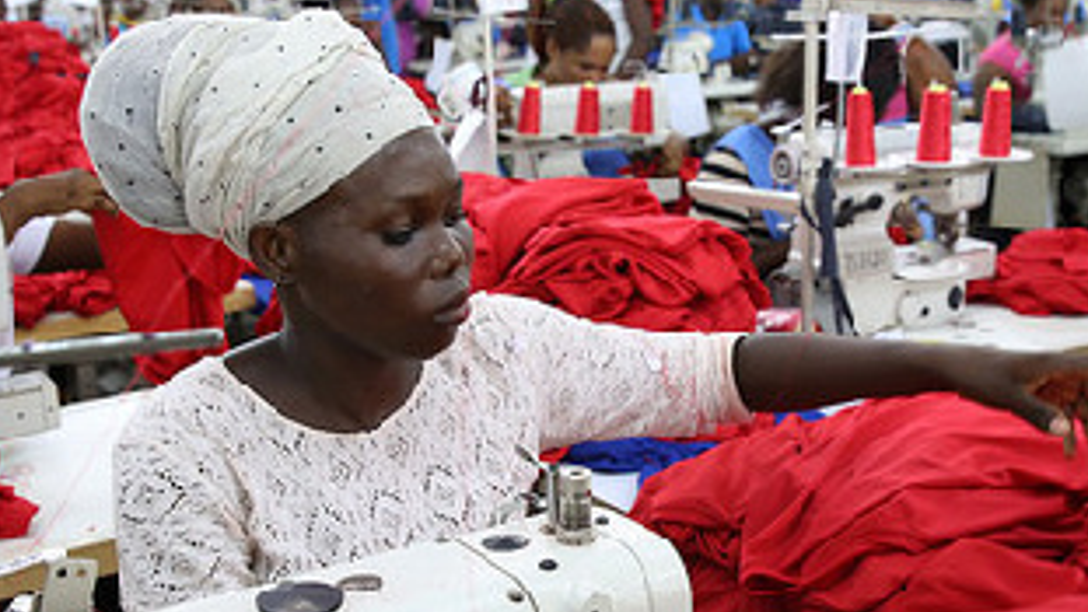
The white patterned head wrap near column 239, row 117 sits one hundred fifty-three centimetres from the camera.
The spot at pixel column 372, row 152 sits one hundred fifty-six centimetres from the camera.
The estimated depth of the woman wearing head wrap near column 411, row 330 from the camera is one hundred fifty-nine centimetres.
